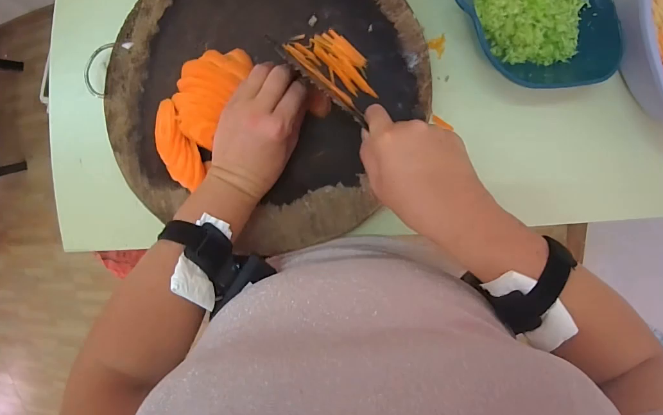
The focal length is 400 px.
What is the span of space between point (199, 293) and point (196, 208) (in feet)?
0.240

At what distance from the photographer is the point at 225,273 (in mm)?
325

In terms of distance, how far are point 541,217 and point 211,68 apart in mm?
413

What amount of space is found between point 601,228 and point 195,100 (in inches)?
48.34

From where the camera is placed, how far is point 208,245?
30.6 centimetres

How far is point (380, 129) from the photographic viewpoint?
0.933ft

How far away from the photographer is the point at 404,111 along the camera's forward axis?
1.272 ft

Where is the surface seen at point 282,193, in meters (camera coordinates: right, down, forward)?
(-0.049, -0.014, 0.393)

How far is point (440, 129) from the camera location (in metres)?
0.287

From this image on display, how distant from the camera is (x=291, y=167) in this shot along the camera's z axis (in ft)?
1.293

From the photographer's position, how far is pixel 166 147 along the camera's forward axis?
36.3 cm

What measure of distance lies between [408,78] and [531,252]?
0.721 feet

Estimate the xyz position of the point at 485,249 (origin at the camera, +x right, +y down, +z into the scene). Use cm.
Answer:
(10.4, 2.8, 25.3)

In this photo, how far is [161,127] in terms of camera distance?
0.359m

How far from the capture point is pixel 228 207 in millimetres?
327

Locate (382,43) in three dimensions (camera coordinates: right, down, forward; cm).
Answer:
(4.9, -16.8, 37.6)

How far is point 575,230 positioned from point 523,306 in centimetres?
128.8

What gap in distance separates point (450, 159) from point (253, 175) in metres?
0.164
